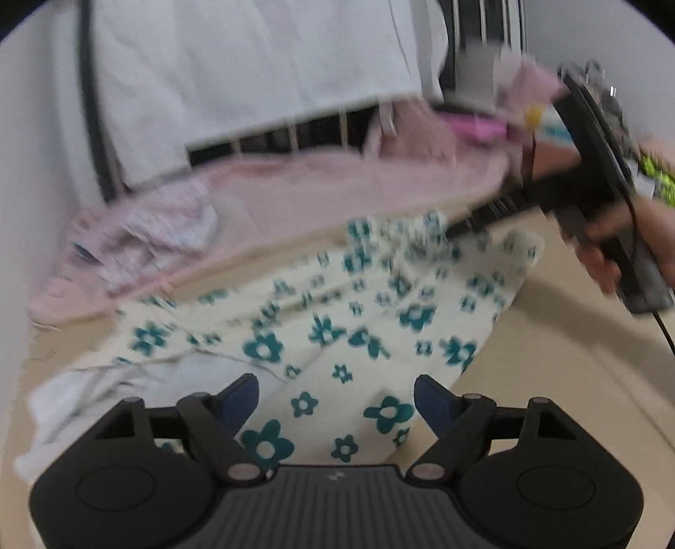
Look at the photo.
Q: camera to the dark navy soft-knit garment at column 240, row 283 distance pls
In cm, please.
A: I don't see any dark navy soft-knit garment in this image.
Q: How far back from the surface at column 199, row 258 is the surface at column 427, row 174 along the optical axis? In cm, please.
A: 25.9 centimeters
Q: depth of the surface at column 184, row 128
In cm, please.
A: 44.1 centimeters
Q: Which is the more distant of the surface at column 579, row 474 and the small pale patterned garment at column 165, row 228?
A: the small pale patterned garment at column 165, row 228
